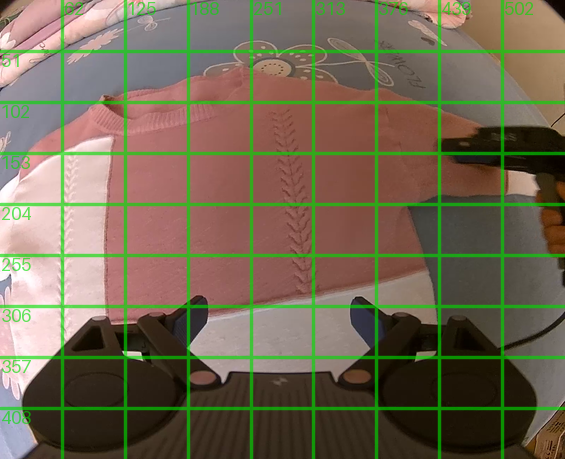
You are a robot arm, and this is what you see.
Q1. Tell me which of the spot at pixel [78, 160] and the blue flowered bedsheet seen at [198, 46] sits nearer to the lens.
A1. The spot at pixel [78, 160]

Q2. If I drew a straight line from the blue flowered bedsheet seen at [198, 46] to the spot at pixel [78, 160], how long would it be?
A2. 0.265 m

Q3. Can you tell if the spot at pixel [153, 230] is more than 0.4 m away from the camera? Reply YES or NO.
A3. NO

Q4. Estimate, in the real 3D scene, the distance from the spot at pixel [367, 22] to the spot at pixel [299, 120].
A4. 0.405 m

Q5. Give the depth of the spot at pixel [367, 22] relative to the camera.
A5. 0.406 m

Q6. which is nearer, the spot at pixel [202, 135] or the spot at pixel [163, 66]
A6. The spot at pixel [202, 135]

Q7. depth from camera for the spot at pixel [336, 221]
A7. 0.221 m

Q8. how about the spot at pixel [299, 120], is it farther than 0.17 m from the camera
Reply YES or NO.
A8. YES

